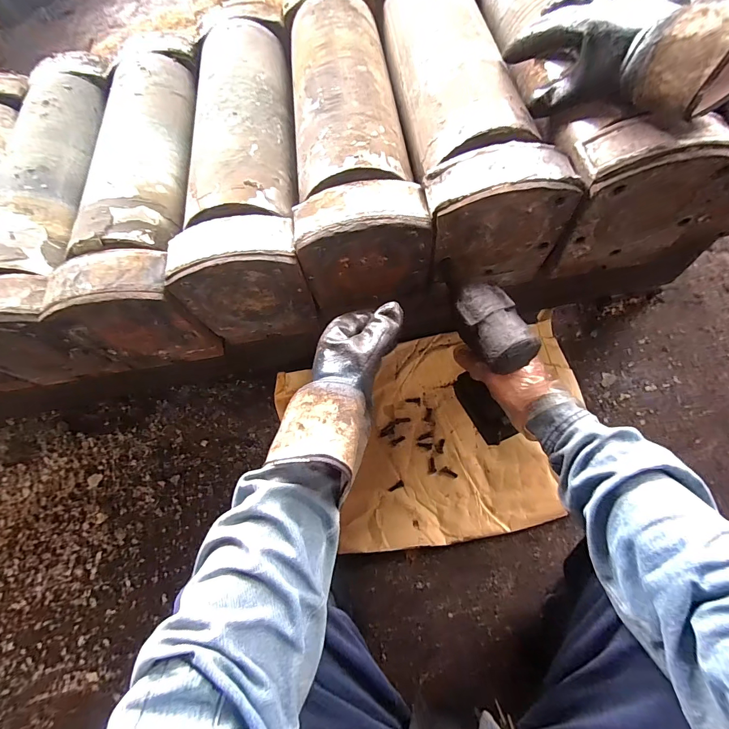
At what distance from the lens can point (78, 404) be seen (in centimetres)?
94.9

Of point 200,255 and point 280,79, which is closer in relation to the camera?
point 200,255

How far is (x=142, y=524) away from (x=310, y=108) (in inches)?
34.43

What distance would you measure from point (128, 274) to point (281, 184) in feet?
0.732

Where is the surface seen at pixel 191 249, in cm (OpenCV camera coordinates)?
(-20.6, -13.7, 43.4)

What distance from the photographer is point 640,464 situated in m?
0.329

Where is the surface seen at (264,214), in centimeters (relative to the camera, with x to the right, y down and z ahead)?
(-12.3, -18.3, 44.5)

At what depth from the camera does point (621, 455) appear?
341 mm

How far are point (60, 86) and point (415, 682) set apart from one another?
1211 millimetres

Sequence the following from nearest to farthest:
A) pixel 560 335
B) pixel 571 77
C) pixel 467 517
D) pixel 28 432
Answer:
pixel 571 77 < pixel 467 517 < pixel 560 335 < pixel 28 432

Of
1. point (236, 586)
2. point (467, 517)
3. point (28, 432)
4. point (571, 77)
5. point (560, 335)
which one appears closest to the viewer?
point (236, 586)

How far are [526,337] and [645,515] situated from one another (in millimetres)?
183

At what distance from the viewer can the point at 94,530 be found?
80.8 centimetres

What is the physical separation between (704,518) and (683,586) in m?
0.058

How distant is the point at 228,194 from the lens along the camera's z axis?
0.445 meters

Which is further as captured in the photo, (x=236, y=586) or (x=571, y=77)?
(x=571, y=77)

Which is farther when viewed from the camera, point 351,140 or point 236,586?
point 351,140

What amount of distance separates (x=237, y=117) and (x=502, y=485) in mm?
772

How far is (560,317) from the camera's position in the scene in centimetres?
86.8

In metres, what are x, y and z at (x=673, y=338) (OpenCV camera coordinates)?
(0.695, -0.058, 0.822)

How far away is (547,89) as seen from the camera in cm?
44.1

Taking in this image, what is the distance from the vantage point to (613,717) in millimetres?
336

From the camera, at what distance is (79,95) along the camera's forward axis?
64.1 centimetres
